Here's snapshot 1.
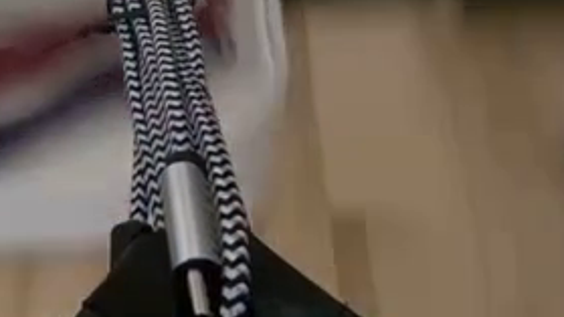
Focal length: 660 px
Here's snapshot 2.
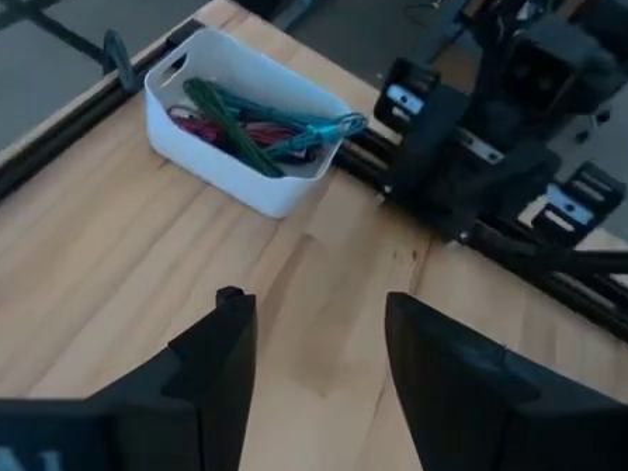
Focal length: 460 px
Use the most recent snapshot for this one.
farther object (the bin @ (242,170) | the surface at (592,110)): the bin @ (242,170)
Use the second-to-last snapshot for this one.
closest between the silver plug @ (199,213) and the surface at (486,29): the silver plug @ (199,213)
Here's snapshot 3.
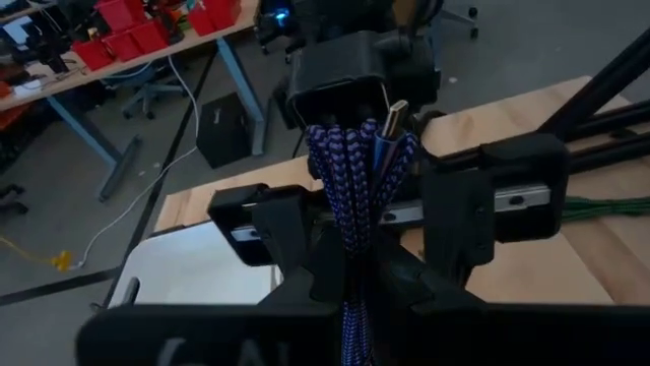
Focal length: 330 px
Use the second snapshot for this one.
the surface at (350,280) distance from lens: 48 centimetres
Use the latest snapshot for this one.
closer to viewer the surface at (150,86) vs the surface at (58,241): the surface at (58,241)
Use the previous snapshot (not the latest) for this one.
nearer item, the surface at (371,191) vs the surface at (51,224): the surface at (51,224)
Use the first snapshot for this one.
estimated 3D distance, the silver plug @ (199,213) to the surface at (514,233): 17 centimetres
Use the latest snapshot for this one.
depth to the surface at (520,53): 188 centimetres
